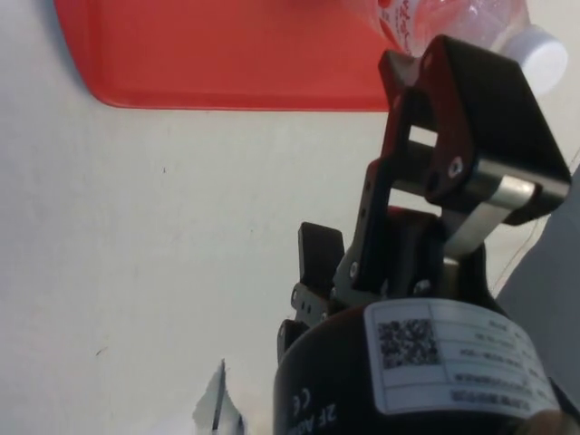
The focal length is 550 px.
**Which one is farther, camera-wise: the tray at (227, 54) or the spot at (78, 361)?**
spot at (78, 361)

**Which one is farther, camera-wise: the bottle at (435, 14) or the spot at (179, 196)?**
spot at (179, 196)

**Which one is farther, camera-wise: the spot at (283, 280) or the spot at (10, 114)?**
spot at (283, 280)

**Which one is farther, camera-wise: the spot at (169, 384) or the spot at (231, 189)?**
spot at (169, 384)

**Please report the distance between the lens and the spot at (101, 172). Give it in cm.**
48.5

